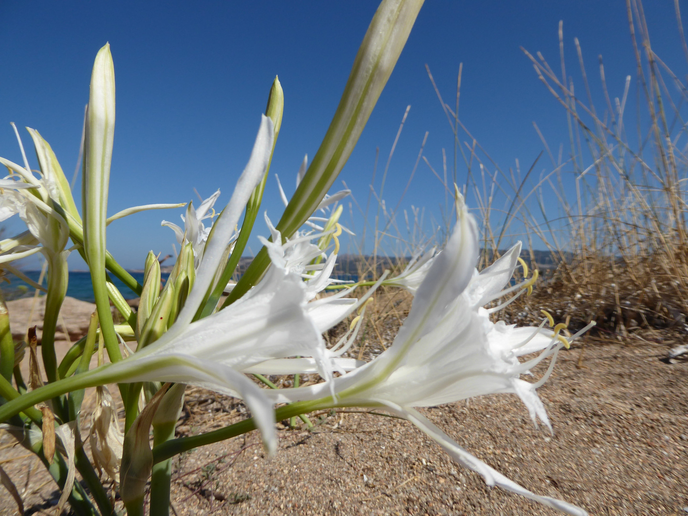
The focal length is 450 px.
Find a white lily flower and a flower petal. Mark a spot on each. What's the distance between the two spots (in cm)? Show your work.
White lily flower: at (231, 328), depth ≈ 11.4 cm
Flower petal: at (227, 224), depth ≈ 11.4 cm
Gap in the image plane ≈ 2.6 cm
Depth gap = 11.4 − 11.4 = 0.0 cm
Distance = √(gap in the image plane² + depth gap²) = √(2.6² + 0.0²) = 2.6 cm
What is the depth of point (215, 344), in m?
0.114
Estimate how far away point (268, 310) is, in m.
0.113
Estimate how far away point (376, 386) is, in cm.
12.2
